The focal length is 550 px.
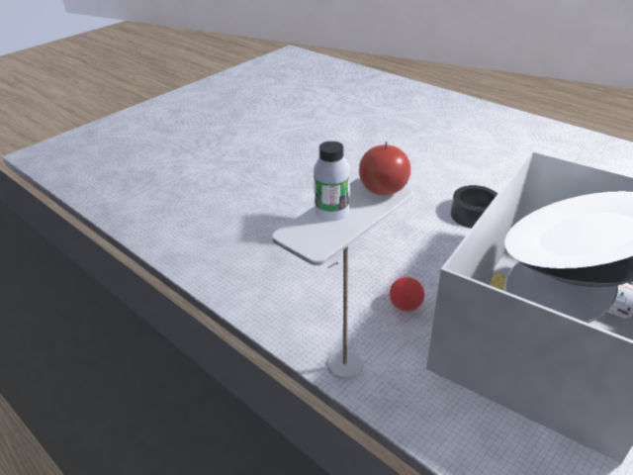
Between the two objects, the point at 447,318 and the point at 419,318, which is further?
the point at 419,318

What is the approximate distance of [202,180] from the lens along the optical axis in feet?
4.566

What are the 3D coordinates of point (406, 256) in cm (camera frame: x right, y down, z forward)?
(18.6, 4.0, 113.2)

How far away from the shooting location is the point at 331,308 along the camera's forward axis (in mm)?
1021

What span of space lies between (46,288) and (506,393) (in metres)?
0.659

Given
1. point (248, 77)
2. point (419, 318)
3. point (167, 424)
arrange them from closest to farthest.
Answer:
point (167, 424) < point (419, 318) < point (248, 77)

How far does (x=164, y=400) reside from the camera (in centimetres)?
37.3

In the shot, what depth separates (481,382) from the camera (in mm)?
845

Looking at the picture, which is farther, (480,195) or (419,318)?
(480,195)

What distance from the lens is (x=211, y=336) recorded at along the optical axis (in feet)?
0.998

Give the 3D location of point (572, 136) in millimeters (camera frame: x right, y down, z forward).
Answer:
(712, -282, 1520)

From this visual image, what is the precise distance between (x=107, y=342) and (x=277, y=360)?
55.2cm

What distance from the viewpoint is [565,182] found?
3.329 ft

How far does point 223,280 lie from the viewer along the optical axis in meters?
1.091

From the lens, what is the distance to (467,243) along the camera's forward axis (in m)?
0.832

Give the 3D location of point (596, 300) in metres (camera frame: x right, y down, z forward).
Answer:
(0.445, 0.100, 0.866)

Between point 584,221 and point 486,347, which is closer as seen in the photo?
point 486,347

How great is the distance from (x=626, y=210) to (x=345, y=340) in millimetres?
497

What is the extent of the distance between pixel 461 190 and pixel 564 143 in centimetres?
45.3

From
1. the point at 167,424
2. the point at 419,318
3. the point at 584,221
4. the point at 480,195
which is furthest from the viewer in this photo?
the point at 480,195

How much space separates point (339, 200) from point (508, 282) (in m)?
0.390

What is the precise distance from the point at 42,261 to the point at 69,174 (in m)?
1.114

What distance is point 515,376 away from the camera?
0.795m
